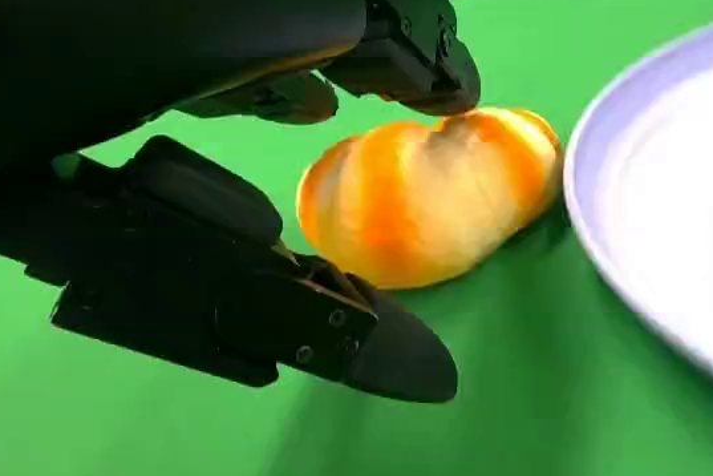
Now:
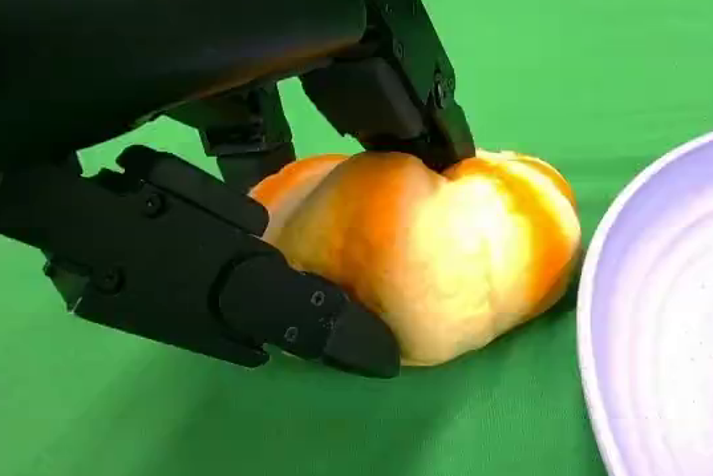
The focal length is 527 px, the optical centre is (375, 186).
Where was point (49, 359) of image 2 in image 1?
[174, 369]
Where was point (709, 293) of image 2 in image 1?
[670, 173]
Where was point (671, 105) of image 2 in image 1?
[620, 61]
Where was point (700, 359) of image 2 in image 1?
[672, 217]
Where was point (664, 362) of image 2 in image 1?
[645, 226]
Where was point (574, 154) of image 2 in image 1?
[550, 116]
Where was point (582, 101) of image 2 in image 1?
[548, 78]
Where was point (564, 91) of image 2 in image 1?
[532, 75]
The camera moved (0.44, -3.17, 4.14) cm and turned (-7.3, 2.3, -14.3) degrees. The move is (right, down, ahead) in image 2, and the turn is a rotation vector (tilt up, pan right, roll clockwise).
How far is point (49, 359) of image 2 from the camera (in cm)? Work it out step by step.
Same point in image 1: (174, 369)
Lens distortion: small
With the camera's turn undone = (174, 369) rotated by (7.3, -2.3, 14.3) degrees = (125, 243)
Disparity in y = 243 - 359 = -116 px
Pixels from centre = 243 - 186 = 57 px
Depth = (focal length * move down - pixels from centre * move ahead) / disparity = (527 * (-3.17) - 57 * 4.14) / (-116) = (-1670.59 - 235.98) / (-116) = -1906.57 / (-116) = 16.4 cm
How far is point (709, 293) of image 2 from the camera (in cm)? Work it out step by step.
Same point in image 1: (670, 173)
Lens distortion: small
With the camera's turn undone = (670, 173) rotated by (7.3, -2.3, 14.3) degrees = (646, 177)
Disparity in y = 177 - 293 = -116 px
Pixels from centre = 177 - 186 = -9 px
Depth = (focal length * move down - pixels from centre * move ahead) / disparity = (527 * (-3.17) - (-9) * 4.14) / (-116) = (-1670.59 - (-37.26)) / (-116) = -1633.33 / (-116) = 14.1 cm
